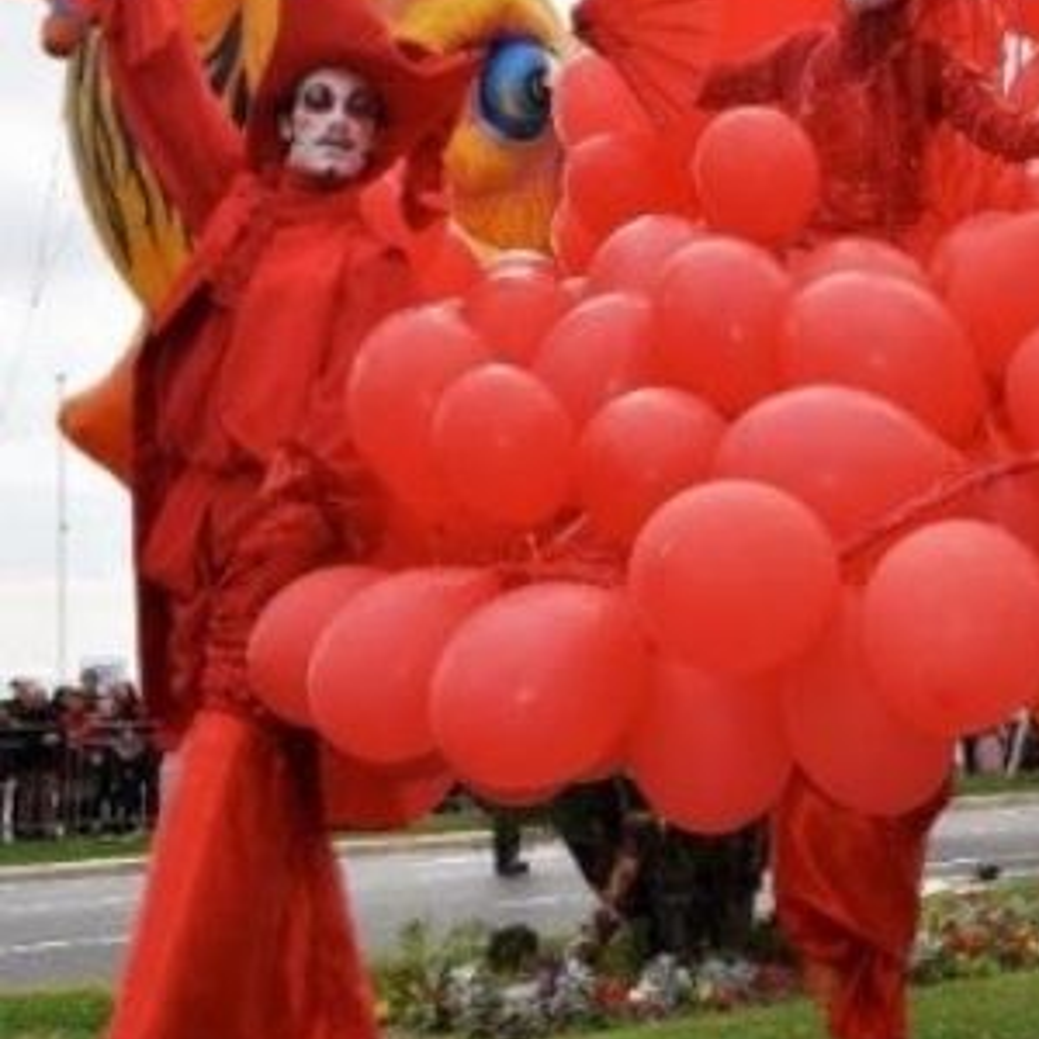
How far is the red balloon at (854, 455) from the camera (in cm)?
301.4
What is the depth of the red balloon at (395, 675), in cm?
318.8
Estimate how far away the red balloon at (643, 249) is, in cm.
362.3
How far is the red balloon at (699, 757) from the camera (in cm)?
311.1
